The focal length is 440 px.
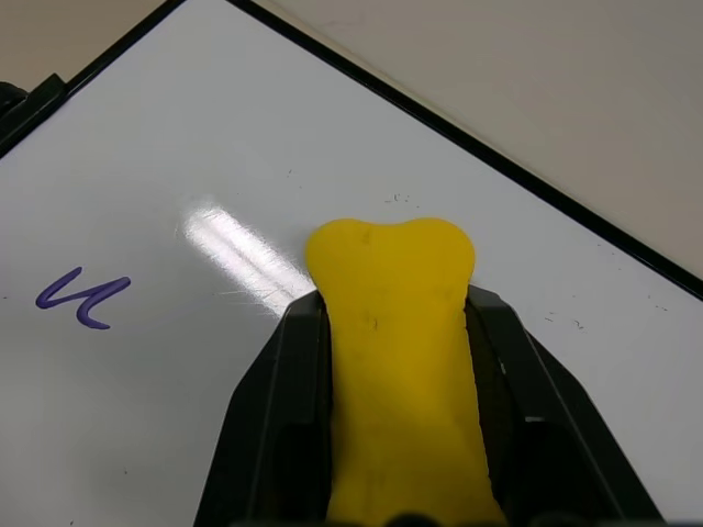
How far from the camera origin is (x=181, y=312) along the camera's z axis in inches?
4.26

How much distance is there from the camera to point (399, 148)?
0.389 feet

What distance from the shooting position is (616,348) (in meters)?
0.099

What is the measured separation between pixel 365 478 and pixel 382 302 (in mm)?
32

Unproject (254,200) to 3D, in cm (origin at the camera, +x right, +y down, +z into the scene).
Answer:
(-2.5, -1.7, 11.7)

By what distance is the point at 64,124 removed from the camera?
12.5 cm

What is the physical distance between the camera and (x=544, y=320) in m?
0.100

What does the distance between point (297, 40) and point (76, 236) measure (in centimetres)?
9.0

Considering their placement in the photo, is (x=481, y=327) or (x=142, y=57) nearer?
(x=481, y=327)

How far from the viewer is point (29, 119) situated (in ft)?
0.401

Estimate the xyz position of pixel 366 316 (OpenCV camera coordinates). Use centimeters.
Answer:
(0.4, 1.0, 8.5)

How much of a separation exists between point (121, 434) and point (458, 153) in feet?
0.357

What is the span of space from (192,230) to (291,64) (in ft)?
0.187

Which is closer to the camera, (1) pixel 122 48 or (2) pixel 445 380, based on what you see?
(2) pixel 445 380

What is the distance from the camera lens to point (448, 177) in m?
0.115

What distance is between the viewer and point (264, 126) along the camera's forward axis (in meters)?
0.122

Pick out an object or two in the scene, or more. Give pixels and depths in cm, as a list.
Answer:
- eraser [395,362]: 8.0 cm
